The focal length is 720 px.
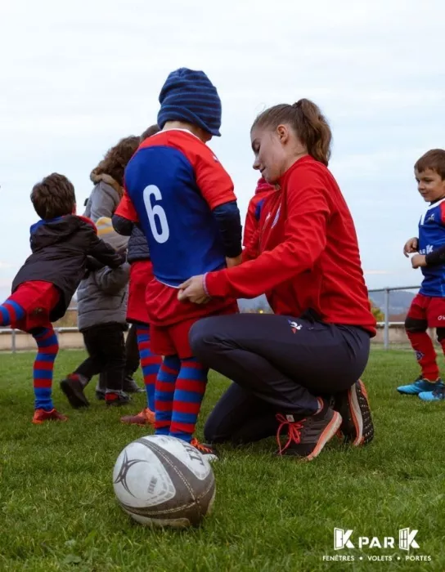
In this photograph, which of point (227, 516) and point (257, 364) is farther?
point (257, 364)

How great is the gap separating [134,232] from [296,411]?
208 centimetres

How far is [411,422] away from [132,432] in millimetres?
1817

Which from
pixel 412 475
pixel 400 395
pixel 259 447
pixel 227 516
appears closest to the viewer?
pixel 227 516

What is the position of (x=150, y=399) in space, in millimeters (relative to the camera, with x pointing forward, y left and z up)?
(5152, 512, -810)

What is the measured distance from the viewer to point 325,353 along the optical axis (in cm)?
353

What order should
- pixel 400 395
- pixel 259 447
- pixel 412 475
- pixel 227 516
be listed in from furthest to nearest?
pixel 400 395
pixel 259 447
pixel 412 475
pixel 227 516

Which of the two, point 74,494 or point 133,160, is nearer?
point 74,494

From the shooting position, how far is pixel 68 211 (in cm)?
565

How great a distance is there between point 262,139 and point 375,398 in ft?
10.3

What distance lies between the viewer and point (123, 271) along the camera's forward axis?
603 cm

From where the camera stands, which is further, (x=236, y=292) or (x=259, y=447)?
(x=259, y=447)

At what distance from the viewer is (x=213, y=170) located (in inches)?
138

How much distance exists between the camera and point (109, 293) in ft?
20.7

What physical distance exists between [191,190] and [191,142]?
25 centimetres

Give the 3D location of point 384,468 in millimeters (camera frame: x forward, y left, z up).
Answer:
(3387, -763, -859)

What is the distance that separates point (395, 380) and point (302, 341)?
435 centimetres

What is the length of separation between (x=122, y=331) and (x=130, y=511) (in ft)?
12.7

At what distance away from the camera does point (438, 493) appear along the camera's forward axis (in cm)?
281

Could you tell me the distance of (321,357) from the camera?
353 centimetres

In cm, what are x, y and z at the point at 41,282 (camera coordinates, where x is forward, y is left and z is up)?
(533, 134, 3)

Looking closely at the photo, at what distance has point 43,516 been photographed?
2.73 meters

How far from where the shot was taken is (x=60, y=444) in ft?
14.2
